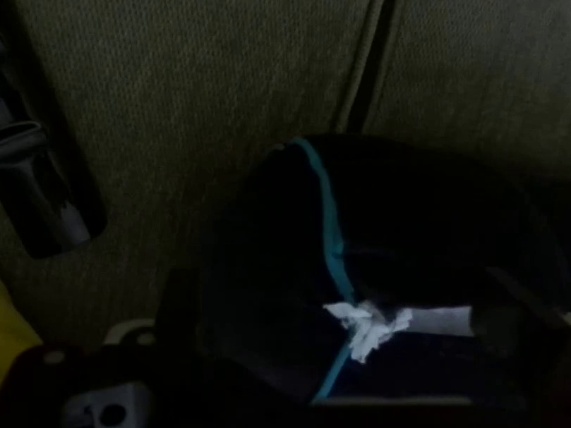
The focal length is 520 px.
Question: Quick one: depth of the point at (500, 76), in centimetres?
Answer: Roughly 36.1cm

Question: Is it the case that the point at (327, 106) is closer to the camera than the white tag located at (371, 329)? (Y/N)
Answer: N

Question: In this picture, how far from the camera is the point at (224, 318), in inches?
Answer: Roughly 8.5in

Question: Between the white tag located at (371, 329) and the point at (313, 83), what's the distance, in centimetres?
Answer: Roughly 17.7cm

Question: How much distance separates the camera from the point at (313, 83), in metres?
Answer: Roughly 0.321m

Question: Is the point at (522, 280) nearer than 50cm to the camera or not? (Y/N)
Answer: Y

